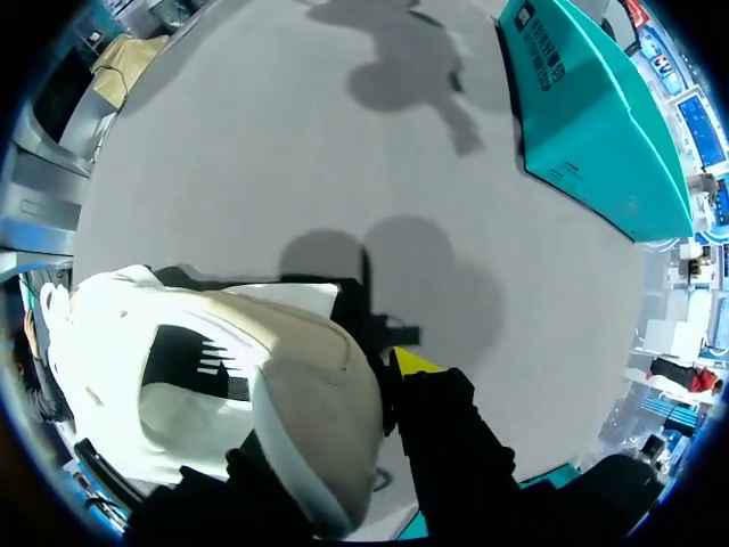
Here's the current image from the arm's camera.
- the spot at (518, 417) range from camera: 0.190 m
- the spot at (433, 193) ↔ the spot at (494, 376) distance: 0.179 m
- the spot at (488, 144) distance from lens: 0.198 m
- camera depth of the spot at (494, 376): 0.190 m
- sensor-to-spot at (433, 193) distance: 0.192 m
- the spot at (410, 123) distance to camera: 0.194 m
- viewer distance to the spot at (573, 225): 0.202 m
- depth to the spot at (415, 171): 0.192 m
